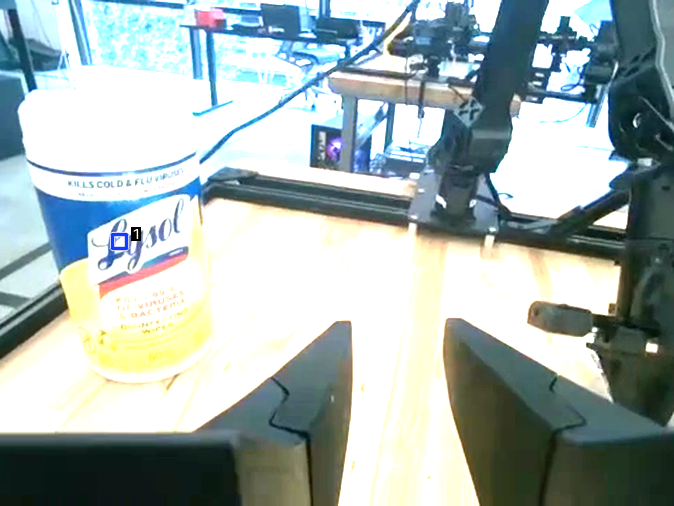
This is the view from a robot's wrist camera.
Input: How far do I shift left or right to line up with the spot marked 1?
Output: Roughly 17.2 cm to the left.
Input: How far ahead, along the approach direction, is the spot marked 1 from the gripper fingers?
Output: Still 19.1 cm.
